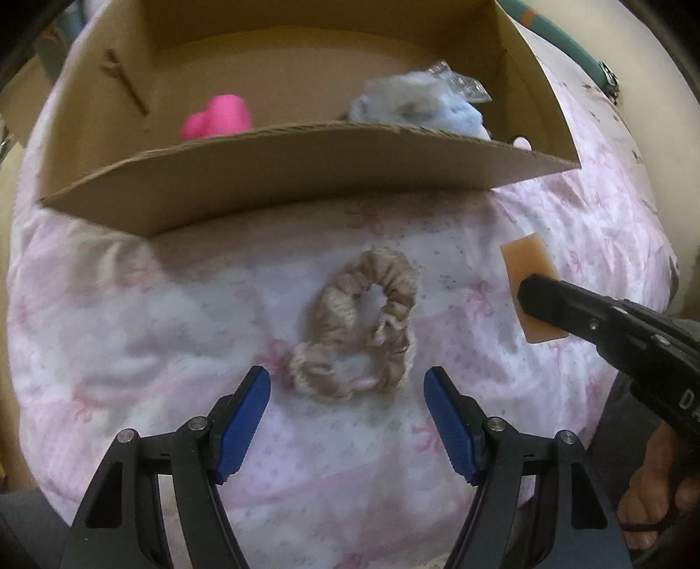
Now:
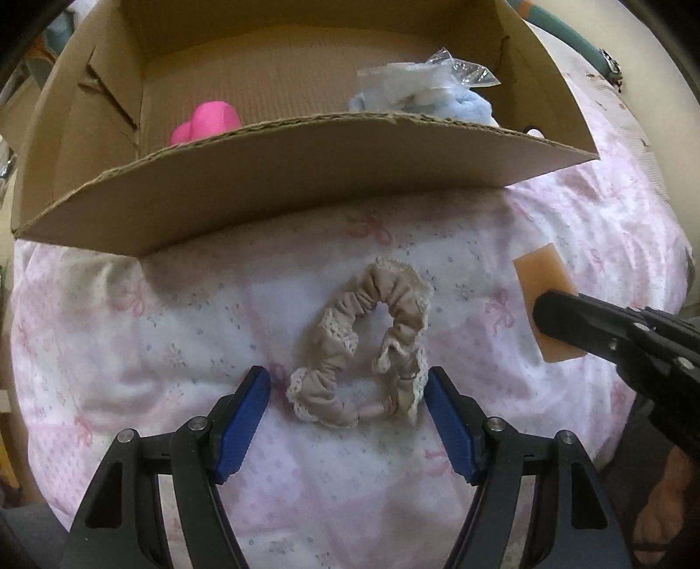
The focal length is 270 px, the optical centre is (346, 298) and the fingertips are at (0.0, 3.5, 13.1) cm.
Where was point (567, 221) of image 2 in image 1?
[548, 224]
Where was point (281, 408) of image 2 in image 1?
[280, 385]
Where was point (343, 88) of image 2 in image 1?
[345, 89]
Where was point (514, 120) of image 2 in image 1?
[506, 127]
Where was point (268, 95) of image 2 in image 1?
[276, 92]
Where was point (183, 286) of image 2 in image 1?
[190, 265]
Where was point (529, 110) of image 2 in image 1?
[520, 119]
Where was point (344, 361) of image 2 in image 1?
[343, 335]
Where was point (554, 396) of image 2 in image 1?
[531, 383]
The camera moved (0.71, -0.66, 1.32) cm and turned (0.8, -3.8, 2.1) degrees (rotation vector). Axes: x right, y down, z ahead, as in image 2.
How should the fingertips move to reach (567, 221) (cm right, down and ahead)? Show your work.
In image 1: (548, 224)
Lens distortion: too large to triangulate
Estimated depth ≈ 16.1 cm
Right of the camera ≈ 18.3 cm
Down from the camera ≈ -6.3 cm
Offset = (right, down, depth) − fingertips = (18.3, -6.3, 16.1) − (0.0, 3.5, 13.1) = (18.3, -9.8, 3.0) cm
Would the fingertips close on that exact spot? no
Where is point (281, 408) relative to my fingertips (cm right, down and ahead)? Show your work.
In image 1: (280, 385)
Lens distortion: too large to triangulate
Estimated depth ≈ 11.1 cm
Right of the camera ≈ -2.9 cm
Down from the camera ≈ 4.9 cm
Offset = (right, down, depth) − fingertips = (-2.9, 4.9, 11.1) − (0.0, 3.5, 13.1) = (-2.9, 1.4, -2.0) cm
Would the fingertips close on that exact spot? maybe
